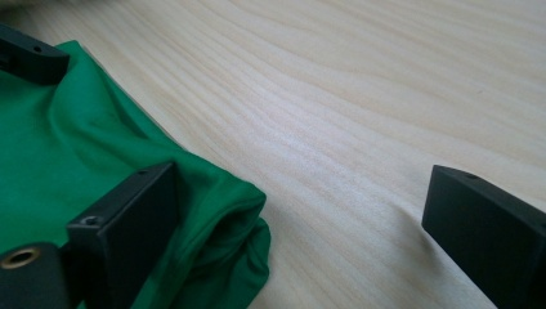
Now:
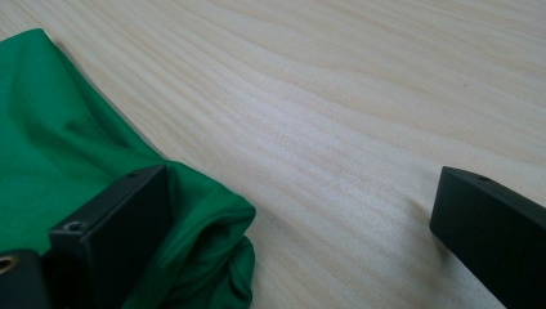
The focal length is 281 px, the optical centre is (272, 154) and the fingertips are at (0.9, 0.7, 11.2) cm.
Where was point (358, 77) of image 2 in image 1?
[376, 81]
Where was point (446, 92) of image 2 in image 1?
[460, 97]
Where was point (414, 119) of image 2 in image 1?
[428, 121]
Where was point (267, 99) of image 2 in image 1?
[289, 98]
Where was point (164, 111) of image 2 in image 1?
[194, 105]
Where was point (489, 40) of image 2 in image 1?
[506, 50]
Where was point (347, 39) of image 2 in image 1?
[367, 45]
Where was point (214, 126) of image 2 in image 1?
[240, 120]
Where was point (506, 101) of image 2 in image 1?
[520, 108]
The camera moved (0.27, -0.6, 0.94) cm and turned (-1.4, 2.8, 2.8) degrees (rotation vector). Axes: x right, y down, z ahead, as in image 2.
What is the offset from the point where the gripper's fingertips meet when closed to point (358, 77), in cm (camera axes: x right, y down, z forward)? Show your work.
Same point in image 1: (376, 81)
Lens distortion: small
Without the rotation = (376, 81) rotated by (1.4, -2.8, -2.8) degrees = (358, 70)
Shift in y = 70 - 77 = -7 px, too small to triangulate
Depth by eye ≈ 13.2 cm
Right of the camera = (x - centre x) * depth / focal length = (358 - 272) * 13.2 / 281 = 4.0 cm
Down from the camera = (y - centre y) * depth / focal length = (77 - 154) * 13.2 / 281 = -3.6 cm
Offset = (right, down, depth) - fingertips = (4.0, -3.6, 13.2) - (0.9, 0.7, 11.2) = (3.1, -4.3, 2.0) cm
Between the fingers? no
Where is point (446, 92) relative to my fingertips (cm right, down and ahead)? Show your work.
Same point in image 1: (460, 97)
Lens distortion: small
Without the rotation = (460, 97) rotated by (1.4, -2.8, -2.8) degrees = (439, 83)
Shift in y = 83 - 92 = -9 px, too small to triangulate
Depth by eye ≈ 12.5 cm
Right of the camera = (x - centre x) * depth / focal length = (446 - 272) * 12.5 / 281 = 7.7 cm
Down from the camera = (y - centre y) * depth / focal length = (92 - 154) * 12.5 / 281 = -2.8 cm
Offset = (right, down, depth) - fingertips = (7.7, -2.8, 12.5) - (0.9, 0.7, 11.2) = (6.8, -3.5, 1.3) cm
Between the fingers? no
